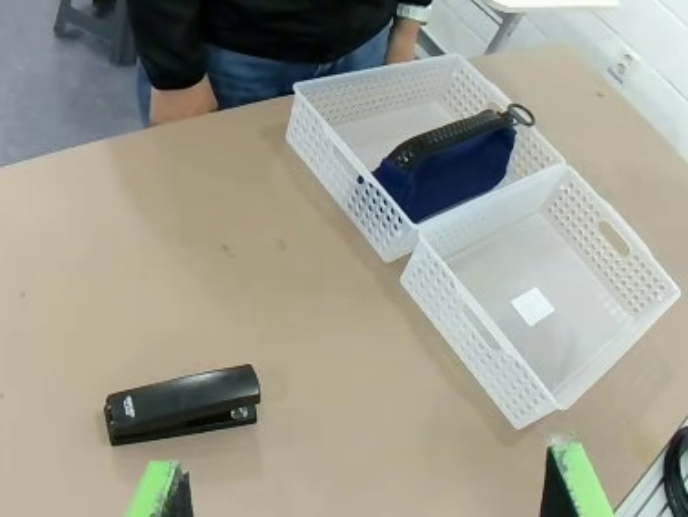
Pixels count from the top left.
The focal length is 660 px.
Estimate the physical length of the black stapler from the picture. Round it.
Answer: 12 centimeters
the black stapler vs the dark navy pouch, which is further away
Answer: The dark navy pouch
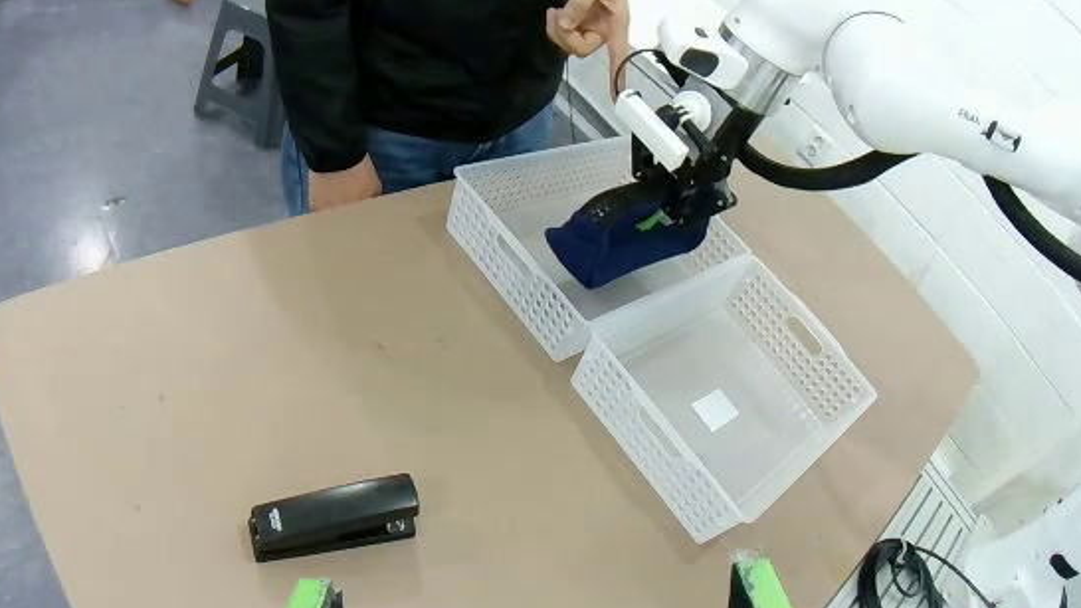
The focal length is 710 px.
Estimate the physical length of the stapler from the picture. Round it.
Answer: 12 centimeters
